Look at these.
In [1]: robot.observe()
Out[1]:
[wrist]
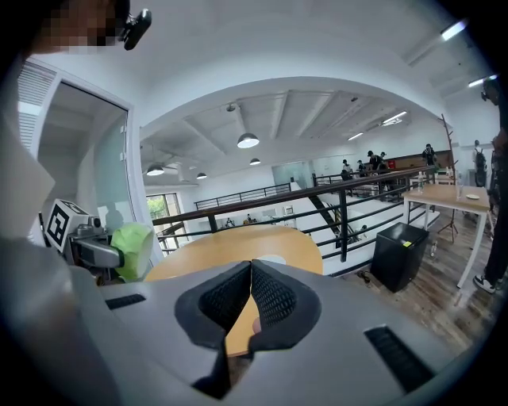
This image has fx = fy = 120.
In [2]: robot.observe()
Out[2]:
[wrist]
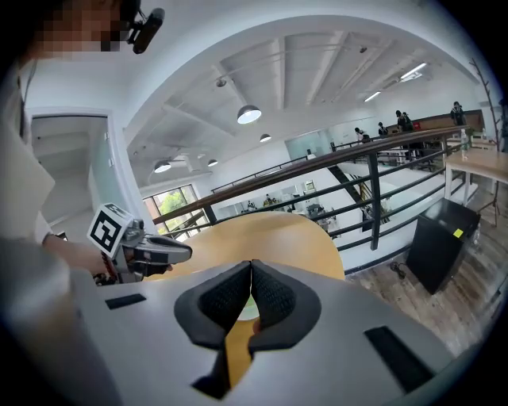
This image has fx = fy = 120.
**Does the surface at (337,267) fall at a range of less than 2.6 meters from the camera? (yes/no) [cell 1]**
yes

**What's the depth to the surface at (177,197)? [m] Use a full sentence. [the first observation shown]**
Looking through the camera, the surface at (177,197) is about 6.19 meters away.

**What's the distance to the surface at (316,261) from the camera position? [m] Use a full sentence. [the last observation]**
The picture puts the surface at (316,261) at a depth of 0.30 meters.

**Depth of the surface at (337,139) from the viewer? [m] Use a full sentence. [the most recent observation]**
The surface at (337,139) has a depth from the camera of 5.67 meters.

